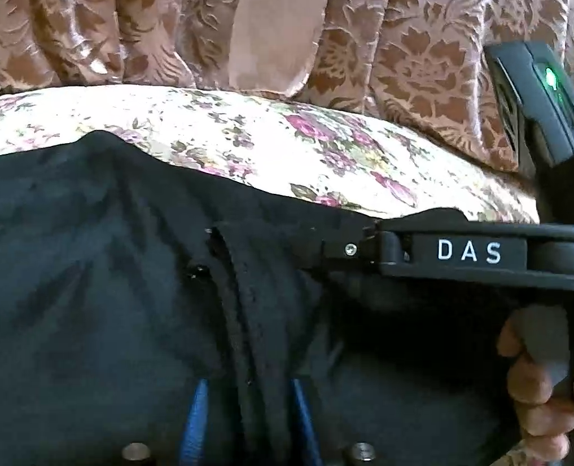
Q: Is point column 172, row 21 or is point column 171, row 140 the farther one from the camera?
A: point column 172, row 21
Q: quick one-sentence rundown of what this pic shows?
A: A black garment is spread out on a patterned cloth, with shiny brown fabric behind it and a black gripper device coming in from the right.
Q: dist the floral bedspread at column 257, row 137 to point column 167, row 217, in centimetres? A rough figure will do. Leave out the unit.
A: 21
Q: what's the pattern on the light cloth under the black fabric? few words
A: Pink flowers with green leaves
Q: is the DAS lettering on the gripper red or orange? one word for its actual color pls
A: White
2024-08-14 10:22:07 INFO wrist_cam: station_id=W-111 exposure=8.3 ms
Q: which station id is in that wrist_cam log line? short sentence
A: The station id is W-111.
